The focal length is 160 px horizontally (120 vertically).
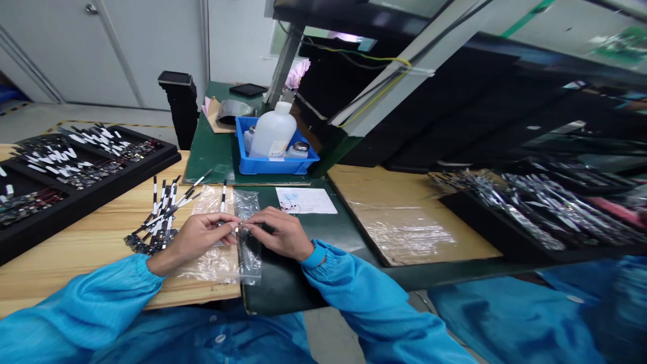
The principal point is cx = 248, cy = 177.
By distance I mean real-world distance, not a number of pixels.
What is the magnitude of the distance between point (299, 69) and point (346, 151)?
4.224 ft

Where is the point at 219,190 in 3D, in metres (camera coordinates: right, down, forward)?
(-0.073, 0.043, 0.409)

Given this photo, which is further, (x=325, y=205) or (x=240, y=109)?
(x=240, y=109)

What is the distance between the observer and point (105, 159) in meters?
0.36

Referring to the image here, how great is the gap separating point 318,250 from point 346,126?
33.2 cm

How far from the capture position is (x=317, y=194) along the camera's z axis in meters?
0.46

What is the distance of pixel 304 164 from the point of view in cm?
44.3

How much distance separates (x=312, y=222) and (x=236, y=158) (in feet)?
1.03

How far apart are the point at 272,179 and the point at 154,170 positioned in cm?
31.9

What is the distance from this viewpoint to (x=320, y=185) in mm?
486

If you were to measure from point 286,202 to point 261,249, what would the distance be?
162 mm

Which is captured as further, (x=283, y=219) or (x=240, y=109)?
(x=240, y=109)

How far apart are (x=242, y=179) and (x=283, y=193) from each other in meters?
0.12

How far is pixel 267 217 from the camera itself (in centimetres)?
26.9

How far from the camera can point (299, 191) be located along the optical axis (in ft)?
1.48

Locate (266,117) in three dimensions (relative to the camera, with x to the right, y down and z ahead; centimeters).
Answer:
(4.1, -18.0, 36.0)

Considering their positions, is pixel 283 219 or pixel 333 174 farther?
pixel 333 174

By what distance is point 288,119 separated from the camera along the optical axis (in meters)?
0.35

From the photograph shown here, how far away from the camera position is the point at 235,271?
284 mm

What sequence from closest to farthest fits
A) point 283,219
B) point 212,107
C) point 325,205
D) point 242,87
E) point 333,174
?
point 283,219 → point 325,205 → point 333,174 → point 212,107 → point 242,87

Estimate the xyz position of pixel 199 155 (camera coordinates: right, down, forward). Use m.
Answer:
(-0.150, -0.090, 0.491)

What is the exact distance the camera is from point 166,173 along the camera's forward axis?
1.461ft

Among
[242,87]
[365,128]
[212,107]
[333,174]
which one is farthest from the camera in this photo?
[242,87]
